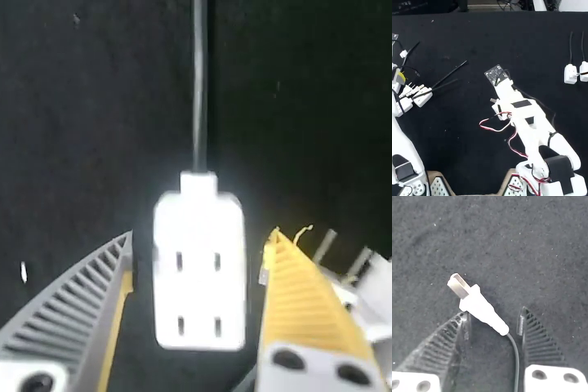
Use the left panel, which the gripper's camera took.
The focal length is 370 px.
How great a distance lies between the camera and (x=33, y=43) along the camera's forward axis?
0.120 meters

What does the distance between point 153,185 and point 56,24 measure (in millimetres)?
61

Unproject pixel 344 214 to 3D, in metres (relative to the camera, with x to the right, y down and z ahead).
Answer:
(0.049, 0.006, 0.127)

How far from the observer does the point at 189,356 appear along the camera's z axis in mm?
144

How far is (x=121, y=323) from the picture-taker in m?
0.144

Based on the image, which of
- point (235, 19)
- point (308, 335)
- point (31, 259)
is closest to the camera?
point (308, 335)

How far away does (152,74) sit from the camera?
0.393 ft

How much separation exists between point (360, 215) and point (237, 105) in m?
0.054

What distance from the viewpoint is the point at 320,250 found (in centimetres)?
12.8

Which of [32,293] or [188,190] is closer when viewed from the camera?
[188,190]

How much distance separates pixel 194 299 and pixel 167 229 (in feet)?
0.078

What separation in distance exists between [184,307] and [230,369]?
0.043 m

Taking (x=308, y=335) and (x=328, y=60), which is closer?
(x=308, y=335)

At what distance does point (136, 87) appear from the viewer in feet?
0.398

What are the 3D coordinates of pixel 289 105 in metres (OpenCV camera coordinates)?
(0.030, -0.029, 0.119)

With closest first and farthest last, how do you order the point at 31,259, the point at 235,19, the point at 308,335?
the point at 308,335, the point at 235,19, the point at 31,259

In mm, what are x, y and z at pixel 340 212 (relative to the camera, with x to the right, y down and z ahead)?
(48, 6, 127)

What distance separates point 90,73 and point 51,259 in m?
0.070

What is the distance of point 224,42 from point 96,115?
48mm

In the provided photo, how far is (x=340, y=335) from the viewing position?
0.277 ft

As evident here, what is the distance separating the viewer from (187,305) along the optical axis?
11.9 centimetres

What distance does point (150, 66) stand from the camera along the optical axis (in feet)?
0.391
